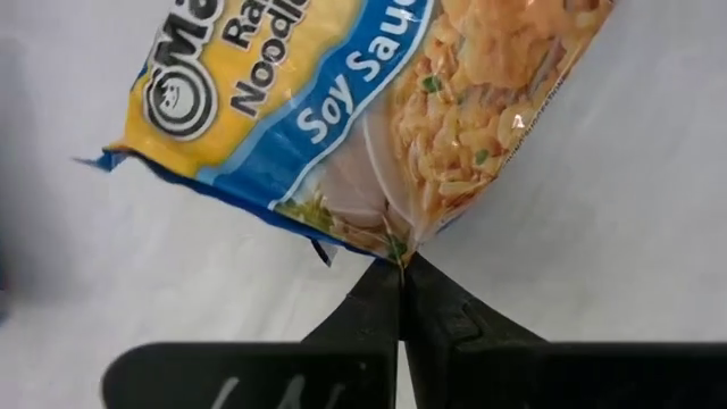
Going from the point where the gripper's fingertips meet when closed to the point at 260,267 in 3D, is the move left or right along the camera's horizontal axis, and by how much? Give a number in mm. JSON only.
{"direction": "left", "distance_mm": 50}

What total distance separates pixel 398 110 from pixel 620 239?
0.279 ft

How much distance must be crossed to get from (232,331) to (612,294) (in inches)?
5.36

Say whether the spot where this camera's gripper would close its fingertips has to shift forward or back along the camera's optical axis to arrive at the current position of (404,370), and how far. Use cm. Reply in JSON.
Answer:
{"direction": "forward", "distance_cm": 2.4}

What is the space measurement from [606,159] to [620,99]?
0.019 meters

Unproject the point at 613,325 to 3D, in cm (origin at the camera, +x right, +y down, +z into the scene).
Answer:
(8.2, 3.9, 12.1)

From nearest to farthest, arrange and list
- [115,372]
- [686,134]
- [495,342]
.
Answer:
1. [115,372]
2. [495,342]
3. [686,134]

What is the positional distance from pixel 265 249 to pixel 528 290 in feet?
0.308

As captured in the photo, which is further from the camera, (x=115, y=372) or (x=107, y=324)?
(x=107, y=324)

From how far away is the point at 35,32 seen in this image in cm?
14.0

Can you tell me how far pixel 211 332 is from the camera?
0.470ft

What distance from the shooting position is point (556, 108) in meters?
0.116

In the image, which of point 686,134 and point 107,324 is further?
point 107,324

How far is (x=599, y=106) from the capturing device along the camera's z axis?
0.114 m

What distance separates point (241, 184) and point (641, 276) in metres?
0.126

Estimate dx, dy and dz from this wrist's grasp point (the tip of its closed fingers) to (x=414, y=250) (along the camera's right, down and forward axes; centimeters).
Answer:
(0.3, -0.8, -1.1)

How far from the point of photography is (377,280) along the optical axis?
0.084m

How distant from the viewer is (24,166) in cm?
14.8

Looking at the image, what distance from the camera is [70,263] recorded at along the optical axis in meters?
0.150

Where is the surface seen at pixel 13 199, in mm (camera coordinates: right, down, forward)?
(-146, -3, 150)

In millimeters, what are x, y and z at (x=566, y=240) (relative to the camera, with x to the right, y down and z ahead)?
(65, 11, 120)

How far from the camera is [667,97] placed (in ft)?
0.364

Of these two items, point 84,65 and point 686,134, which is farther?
point 84,65

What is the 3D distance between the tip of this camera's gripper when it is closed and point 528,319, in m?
0.051

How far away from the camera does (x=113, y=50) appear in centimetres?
13.7

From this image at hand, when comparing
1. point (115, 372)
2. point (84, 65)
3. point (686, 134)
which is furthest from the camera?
point (84, 65)

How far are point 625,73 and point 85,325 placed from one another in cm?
22.0
